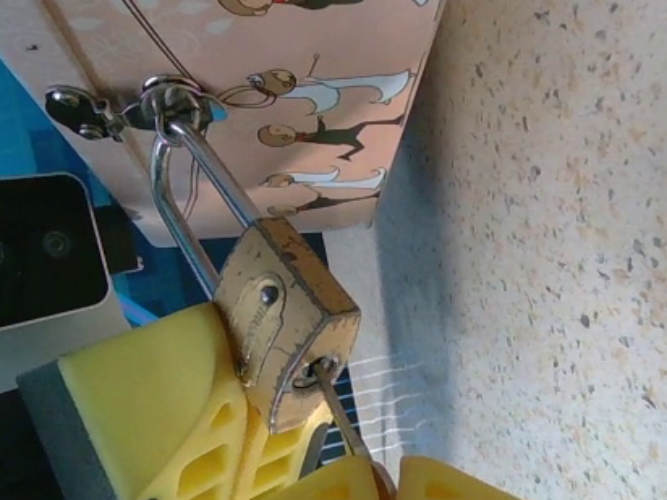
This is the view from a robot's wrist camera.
1. Please tell me the depth of the point at [185, 59] as seen from the camera.
A. 546 mm
B. 338 mm
C. 129 mm
D. 209 mm
C
2. Is the separation between the point at [52, 305] and the camera under 100 mm?
A. No
B. Yes
A
3. the point at [569, 436] vs the point at [342, 465], which is further away
A. the point at [569, 436]
B. the point at [342, 465]
A
